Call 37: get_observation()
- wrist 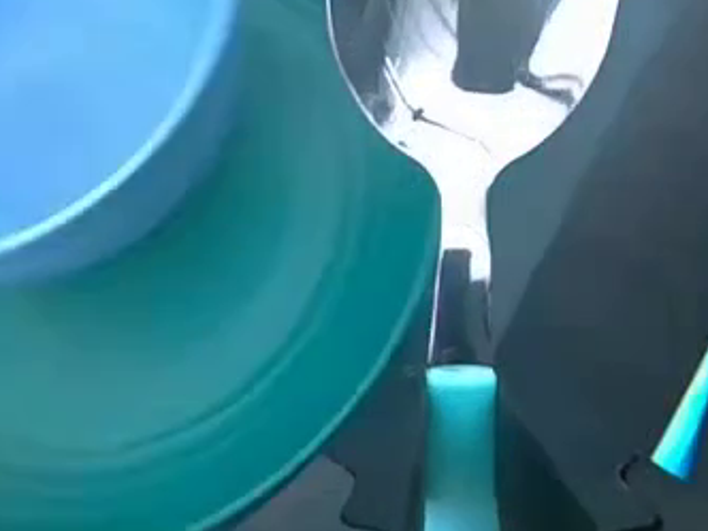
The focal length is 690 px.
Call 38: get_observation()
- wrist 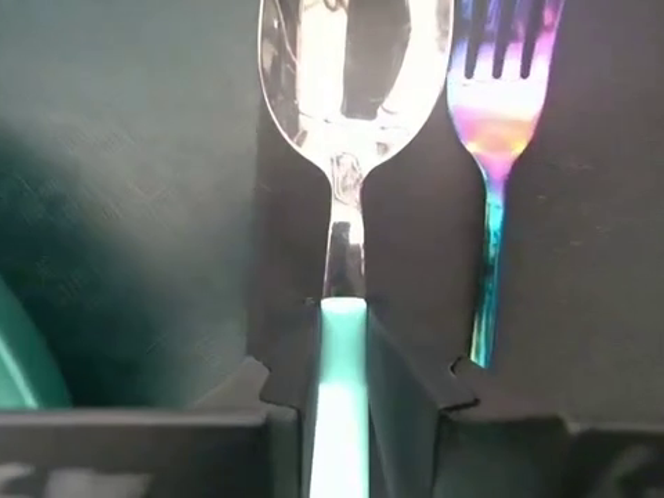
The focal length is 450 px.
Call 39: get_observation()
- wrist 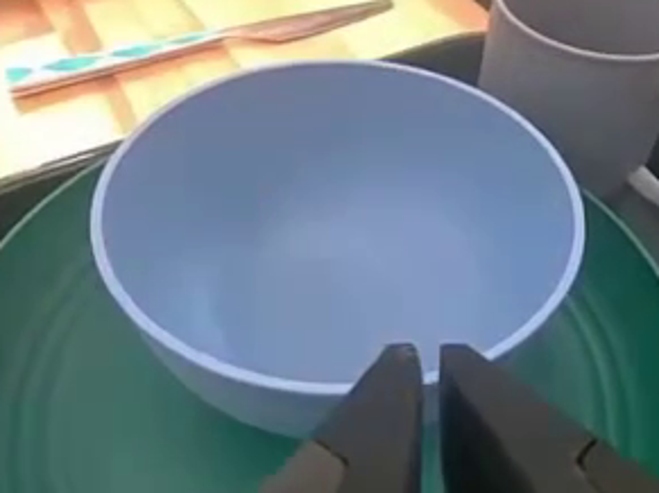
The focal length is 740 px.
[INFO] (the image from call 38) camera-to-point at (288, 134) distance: 0.111 m
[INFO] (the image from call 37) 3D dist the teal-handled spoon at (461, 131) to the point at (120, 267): 0.165 m
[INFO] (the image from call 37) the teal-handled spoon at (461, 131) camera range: 0.114 m
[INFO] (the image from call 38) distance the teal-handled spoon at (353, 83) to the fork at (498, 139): 0.036 m
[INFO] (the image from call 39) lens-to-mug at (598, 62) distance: 0.268 m
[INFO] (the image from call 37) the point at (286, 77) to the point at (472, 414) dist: 0.191 m
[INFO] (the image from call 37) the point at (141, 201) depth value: 0.178 m
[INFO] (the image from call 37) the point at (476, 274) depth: 0.104 m
